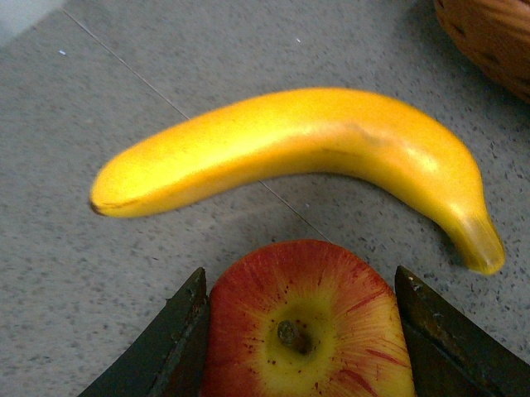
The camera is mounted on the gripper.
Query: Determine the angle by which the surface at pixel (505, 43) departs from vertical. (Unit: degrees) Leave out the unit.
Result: 29
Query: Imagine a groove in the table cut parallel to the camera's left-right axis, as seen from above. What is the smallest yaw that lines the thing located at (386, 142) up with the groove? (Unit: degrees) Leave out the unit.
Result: 11
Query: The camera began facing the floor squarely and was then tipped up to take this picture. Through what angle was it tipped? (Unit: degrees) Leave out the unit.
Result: 26
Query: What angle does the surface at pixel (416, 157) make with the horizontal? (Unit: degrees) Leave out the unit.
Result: 27
